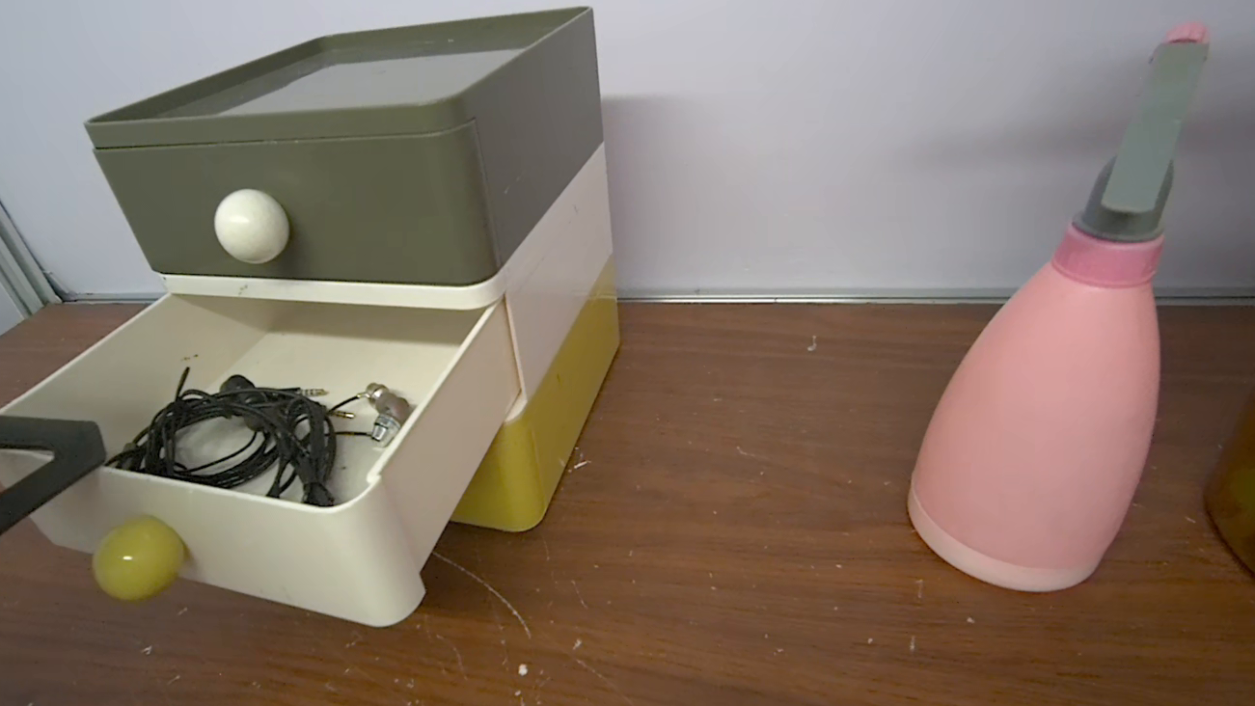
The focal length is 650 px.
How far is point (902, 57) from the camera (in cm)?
43.2
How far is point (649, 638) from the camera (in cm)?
31.1
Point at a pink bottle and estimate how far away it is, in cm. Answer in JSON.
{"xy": [1041, 431], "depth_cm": 26.3}
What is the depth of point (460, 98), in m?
0.247
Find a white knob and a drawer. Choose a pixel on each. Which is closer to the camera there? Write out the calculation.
White knob: at (250, 218), depth ≈ 27.5 cm
Drawer: at (333, 559), depth ≈ 22.8 cm
Comparison: 22.8 < 27.5
Answer: drawer
